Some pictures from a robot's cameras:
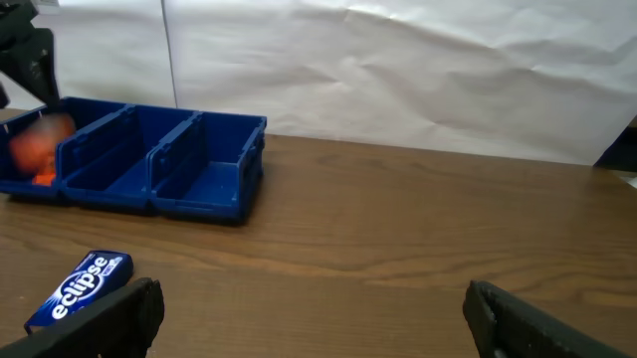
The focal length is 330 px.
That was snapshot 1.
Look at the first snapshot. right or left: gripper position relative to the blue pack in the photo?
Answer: right
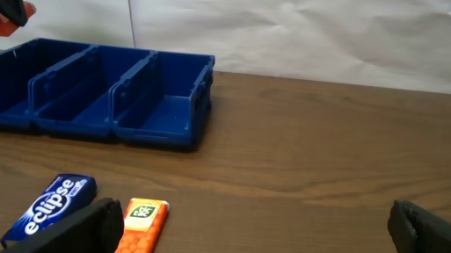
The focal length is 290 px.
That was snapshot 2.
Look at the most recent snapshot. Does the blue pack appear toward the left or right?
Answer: left
